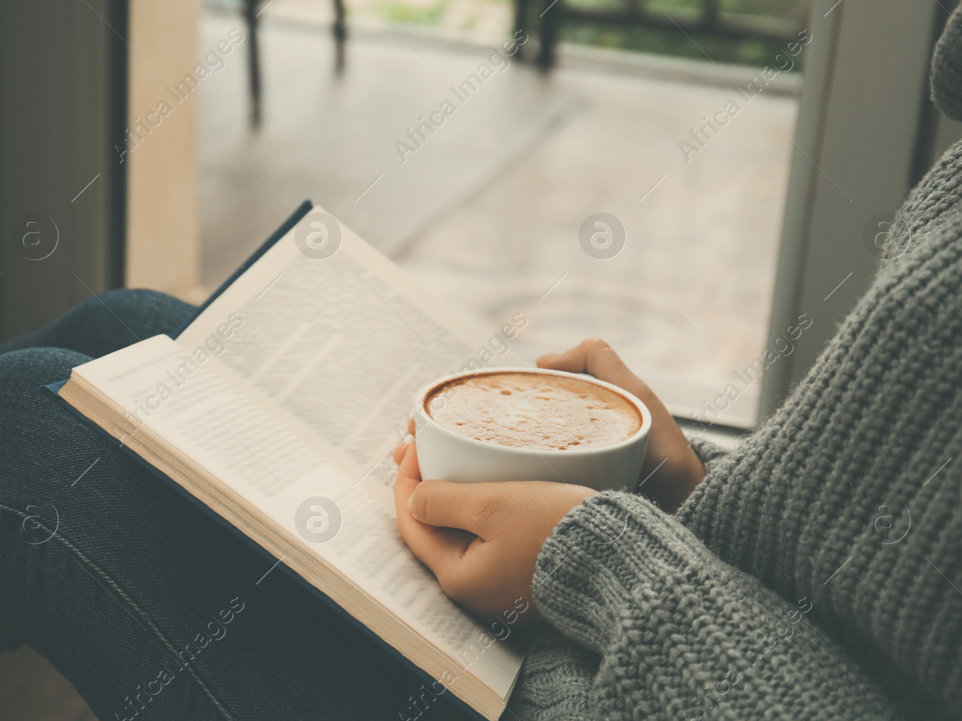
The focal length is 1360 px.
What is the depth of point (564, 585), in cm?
56.7
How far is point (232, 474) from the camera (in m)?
0.579
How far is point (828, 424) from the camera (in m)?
0.518
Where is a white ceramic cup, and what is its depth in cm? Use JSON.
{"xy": [522, 461], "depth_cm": 59.0}
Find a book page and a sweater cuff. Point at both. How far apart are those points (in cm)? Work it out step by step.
Book page: pixel (293, 490), depth ≈ 59.8 cm
Sweater cuff: pixel (608, 563), depth ≈ 55.7 cm
Difference in the image plane ≈ 13.7 cm
Depth difference = 59.8 − 55.7 = 4.1 cm
Total distance = √(difference in the image plane² + depth difference²) = √(13.7² + 4.1²) = 14.3 cm
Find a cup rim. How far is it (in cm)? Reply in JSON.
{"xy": [528, 450], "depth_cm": 58.7}
